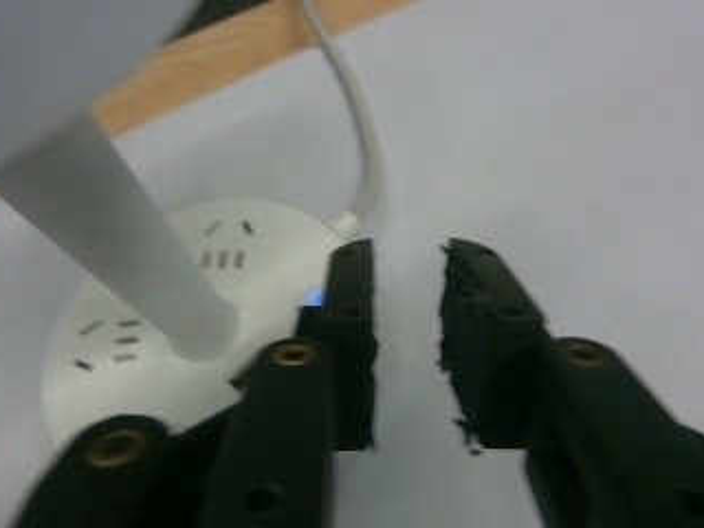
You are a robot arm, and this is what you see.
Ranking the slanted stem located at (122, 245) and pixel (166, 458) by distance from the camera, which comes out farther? the slanted stem located at (122, 245)
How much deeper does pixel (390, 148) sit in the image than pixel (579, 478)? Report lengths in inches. 7.0 inches
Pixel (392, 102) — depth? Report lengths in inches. 10.0 inches
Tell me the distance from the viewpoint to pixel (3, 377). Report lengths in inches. 7.8 inches
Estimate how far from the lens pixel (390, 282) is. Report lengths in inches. 7.9 inches
